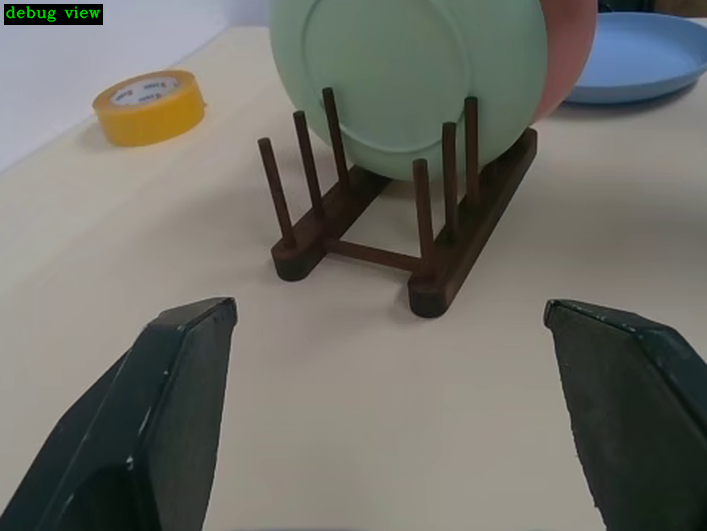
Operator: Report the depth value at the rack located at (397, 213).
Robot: The camera sees the rack located at (397, 213) at a depth of 410 mm.
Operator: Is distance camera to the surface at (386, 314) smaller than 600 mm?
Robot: yes
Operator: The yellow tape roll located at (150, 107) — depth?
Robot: The camera sees the yellow tape roll located at (150, 107) at a depth of 547 mm.
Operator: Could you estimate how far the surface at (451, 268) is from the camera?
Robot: From the viewpoint of this photo, the surface at (451, 268) is 324 mm away.
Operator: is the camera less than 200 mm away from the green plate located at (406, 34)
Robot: no
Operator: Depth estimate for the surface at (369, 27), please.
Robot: Judging by eye, the surface at (369, 27) is 324 mm from the camera.
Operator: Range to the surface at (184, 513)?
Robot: The camera sees the surface at (184, 513) at a depth of 70 mm.
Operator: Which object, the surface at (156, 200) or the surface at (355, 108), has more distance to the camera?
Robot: Comparing how far the surface at (156, 200) and the surface at (355, 108) are from the camera, the farther is the surface at (156, 200).
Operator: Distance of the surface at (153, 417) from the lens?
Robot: Relative to the camera, the surface at (153, 417) sits at a depth of 64 mm.
